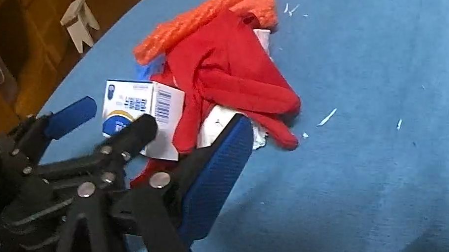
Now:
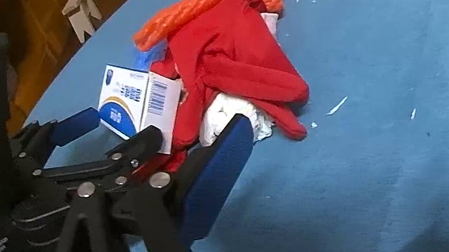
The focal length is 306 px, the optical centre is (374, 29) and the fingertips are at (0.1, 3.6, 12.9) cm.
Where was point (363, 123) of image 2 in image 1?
[353, 133]
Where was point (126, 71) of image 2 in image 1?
[128, 83]
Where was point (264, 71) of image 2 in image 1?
[258, 84]
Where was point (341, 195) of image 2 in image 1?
[333, 201]
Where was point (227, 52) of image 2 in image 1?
[222, 66]
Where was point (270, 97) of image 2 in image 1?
[263, 109]
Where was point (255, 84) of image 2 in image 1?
[249, 97]
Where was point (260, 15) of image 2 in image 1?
[253, 31]
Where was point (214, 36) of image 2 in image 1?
[210, 51]
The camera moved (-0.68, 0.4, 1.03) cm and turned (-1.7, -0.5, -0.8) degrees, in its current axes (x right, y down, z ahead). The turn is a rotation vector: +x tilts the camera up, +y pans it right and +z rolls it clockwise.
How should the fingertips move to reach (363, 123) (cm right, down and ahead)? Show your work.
In image 1: (353, 133)
Lens distortion: small
Corrected for the turn = (353, 133) rotated by (1.7, 0.5, 0.8) degrees = (354, 123)
Shift in x = 354 - 363 = -9 px, too small to triangulate
Depth by eye ≈ 20.7 cm
Right of the camera ≈ -0.8 cm
Down from the camera ≈ 6.6 cm
Offset = (right, down, depth) - fingertips = (-0.8, 6.6, 20.7) - (0.1, 3.6, 12.9) = (-0.9, 3.0, 7.8) cm
Is that point where the fingertips would close? no
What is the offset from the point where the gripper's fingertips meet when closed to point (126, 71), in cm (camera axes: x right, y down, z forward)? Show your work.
In image 1: (128, 83)
Lens distortion: too large to triangulate
Depth by eye ≈ 17.7 cm
Right of the camera ≈ -19.3 cm
Down from the camera ≈ 3.3 cm
Offset = (right, down, depth) - fingertips = (-19.3, 3.3, 17.7) - (0.1, 3.6, 12.9) = (-19.4, -0.3, 4.8) cm
Is that point where the fingertips would close? no
